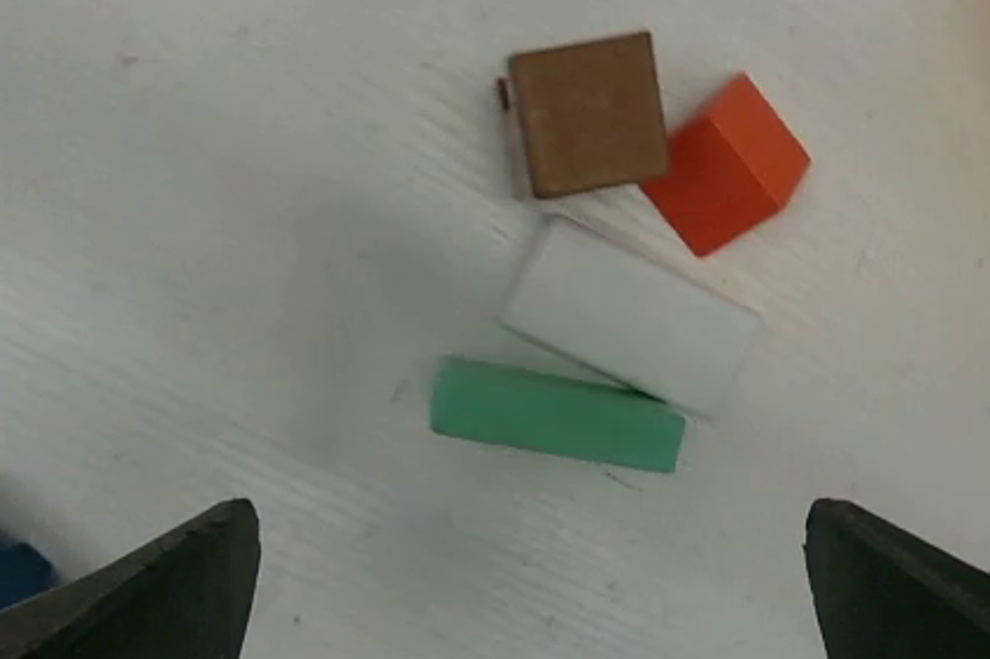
direction to move the red block located at (725, 166) to reach the green block located at (557, 413), left or right: left
the on-screen vertical direction for getting the brown block located at (588, 112) to the green block located at (557, 413) is down
To get the white block located at (630, 317) to the position of the red block located at (725, 166), move it in camera terms 0.02 m right, 0.03 m up and 0.01 m back.
